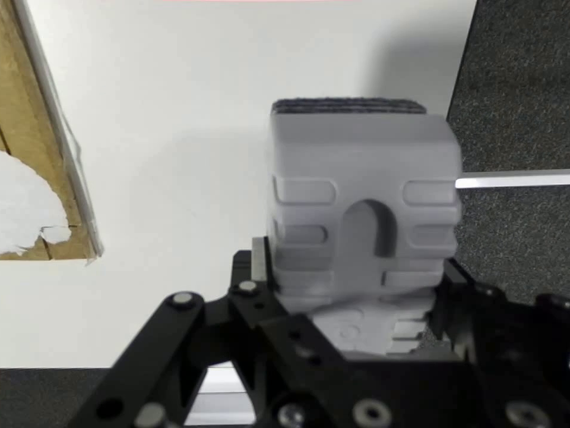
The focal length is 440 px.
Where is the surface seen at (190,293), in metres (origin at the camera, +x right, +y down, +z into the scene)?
(-0.026, 0.022, 0.119)

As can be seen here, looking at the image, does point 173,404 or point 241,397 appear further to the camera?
point 241,397

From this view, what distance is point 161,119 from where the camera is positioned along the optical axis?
20.6 cm

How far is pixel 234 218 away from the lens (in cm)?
24.2

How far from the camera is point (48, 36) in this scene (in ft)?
0.597

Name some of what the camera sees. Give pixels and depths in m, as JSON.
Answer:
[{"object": "grey eraser", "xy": [362, 152], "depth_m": 0.123}, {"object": "table", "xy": [124, 309], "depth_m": 0.287}]

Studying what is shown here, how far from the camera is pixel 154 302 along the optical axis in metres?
0.283

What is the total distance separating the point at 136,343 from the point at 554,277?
1.504m

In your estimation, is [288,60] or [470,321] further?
[288,60]

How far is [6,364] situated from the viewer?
324 mm

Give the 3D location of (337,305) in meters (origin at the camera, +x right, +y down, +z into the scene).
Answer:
(0.017, 0.030, 0.144)

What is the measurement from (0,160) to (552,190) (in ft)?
4.108

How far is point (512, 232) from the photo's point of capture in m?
1.222

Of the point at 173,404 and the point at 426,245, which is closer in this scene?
the point at 173,404

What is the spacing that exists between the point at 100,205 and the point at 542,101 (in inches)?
41.24

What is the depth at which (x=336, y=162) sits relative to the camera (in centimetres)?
12.3

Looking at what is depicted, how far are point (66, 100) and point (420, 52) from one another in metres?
0.162

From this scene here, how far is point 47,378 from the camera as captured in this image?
63.08 inches
